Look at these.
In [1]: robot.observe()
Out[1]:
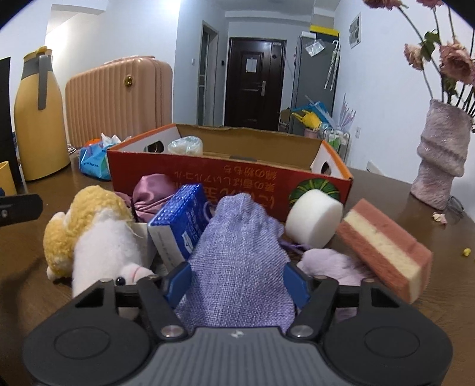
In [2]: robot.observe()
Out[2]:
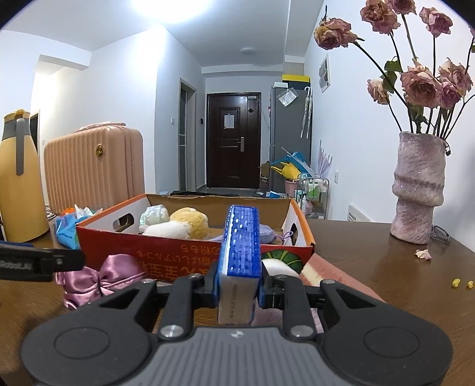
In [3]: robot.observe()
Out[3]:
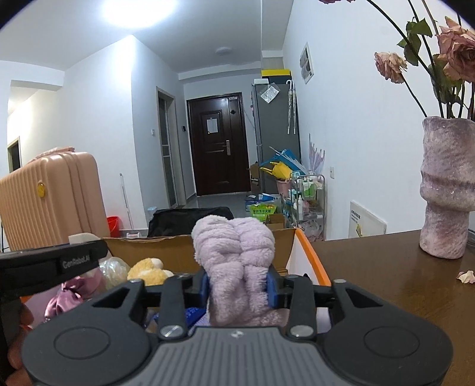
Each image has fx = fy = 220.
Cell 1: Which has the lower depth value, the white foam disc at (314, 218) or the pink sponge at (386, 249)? pink sponge
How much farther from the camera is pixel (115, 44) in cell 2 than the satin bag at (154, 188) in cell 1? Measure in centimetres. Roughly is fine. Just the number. 195
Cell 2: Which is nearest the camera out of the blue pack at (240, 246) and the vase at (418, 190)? blue pack
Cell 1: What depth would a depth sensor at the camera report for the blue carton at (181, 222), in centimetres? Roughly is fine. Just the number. 17
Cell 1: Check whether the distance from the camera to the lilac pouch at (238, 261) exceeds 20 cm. no
